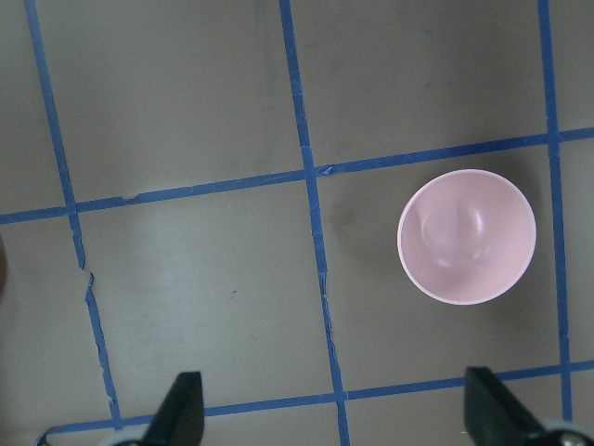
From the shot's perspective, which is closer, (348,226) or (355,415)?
(348,226)

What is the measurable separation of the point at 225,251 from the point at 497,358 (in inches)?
11.92

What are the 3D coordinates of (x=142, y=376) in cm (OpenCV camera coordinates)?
(-16.6, 16.3, 46.0)

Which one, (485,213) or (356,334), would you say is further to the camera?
(356,334)

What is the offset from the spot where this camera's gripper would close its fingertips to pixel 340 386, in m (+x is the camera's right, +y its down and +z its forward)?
(0.032, 0.113, 0.295)

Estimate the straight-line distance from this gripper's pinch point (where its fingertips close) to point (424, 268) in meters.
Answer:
0.28

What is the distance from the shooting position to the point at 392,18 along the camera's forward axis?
40.0cm

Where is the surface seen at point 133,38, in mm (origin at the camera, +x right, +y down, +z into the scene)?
(-157, -177, 409)

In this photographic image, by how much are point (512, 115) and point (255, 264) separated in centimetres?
28.8

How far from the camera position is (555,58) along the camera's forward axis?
0.40m

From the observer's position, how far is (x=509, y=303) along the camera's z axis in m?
0.44

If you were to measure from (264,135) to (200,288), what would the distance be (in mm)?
168

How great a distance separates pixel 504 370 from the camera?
0.45 metres

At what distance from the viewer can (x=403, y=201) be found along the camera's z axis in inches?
16.79

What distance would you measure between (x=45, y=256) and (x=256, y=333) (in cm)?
23.1

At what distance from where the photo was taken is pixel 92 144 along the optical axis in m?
0.42

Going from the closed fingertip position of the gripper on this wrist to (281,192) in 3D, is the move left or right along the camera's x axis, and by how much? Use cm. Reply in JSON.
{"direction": "left", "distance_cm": 2.9}

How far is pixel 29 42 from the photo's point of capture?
412 millimetres

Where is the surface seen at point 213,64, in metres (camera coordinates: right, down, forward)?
(-0.081, -0.152, 0.410)

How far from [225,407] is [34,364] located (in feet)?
0.69

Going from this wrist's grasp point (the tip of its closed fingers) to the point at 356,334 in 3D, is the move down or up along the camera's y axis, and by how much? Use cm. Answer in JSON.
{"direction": "down", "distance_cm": 5.6}

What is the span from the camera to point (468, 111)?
41.1cm

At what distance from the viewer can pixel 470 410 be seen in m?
0.14

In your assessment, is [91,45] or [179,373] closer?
[91,45]

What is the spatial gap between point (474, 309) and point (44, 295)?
0.45 metres
